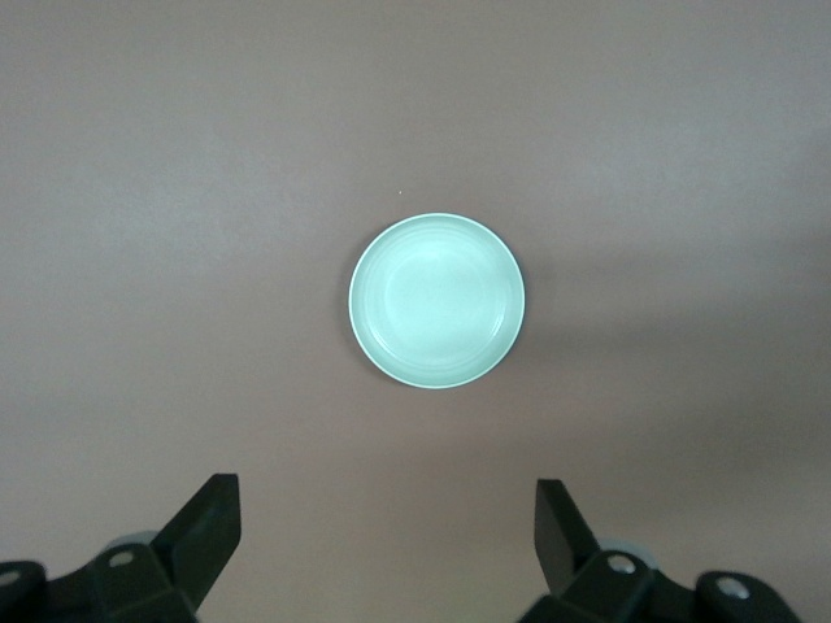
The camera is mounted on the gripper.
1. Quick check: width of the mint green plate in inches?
about 7.0 inches
